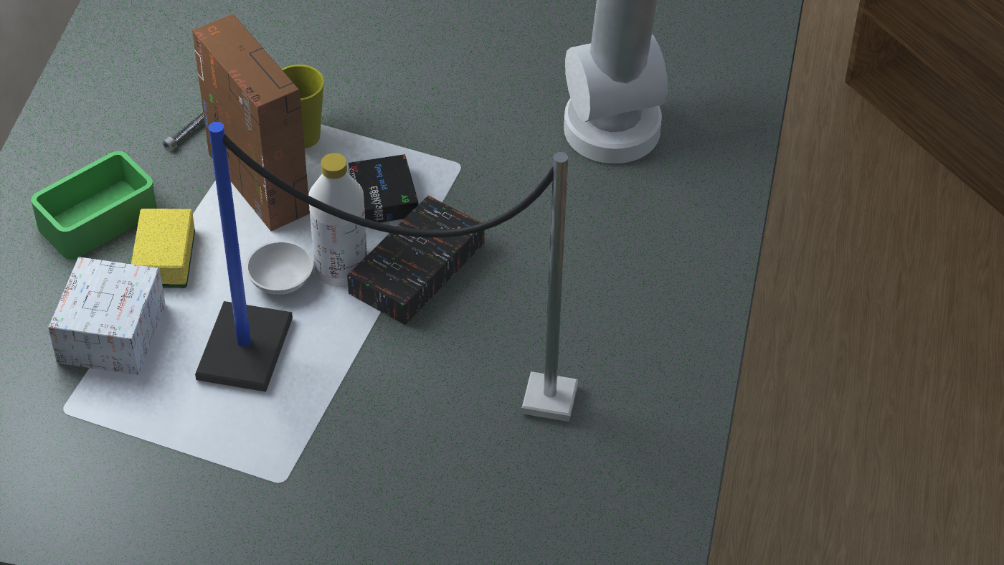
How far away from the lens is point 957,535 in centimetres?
328.0

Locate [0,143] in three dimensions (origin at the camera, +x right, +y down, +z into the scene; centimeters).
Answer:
(-74.7, -20.7, 303.5)

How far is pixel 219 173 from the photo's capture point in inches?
86.41

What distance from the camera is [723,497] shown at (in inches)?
130.88

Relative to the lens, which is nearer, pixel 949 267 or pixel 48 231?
pixel 48 231

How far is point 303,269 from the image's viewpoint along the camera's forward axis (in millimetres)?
2501

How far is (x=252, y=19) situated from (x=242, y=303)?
61.1cm

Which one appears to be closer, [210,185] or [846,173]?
[210,185]

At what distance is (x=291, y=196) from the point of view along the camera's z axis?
2.536m

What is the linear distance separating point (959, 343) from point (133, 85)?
1572 millimetres

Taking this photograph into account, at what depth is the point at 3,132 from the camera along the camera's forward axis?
9.979ft

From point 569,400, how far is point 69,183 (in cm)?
69.6

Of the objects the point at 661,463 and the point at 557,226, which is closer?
the point at 557,226

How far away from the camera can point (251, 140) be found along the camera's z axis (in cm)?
246.9

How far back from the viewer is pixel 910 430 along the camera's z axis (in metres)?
3.421

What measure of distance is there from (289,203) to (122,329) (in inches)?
11.57

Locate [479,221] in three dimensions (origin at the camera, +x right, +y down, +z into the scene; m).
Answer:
(-0.028, -0.075, 2.522)
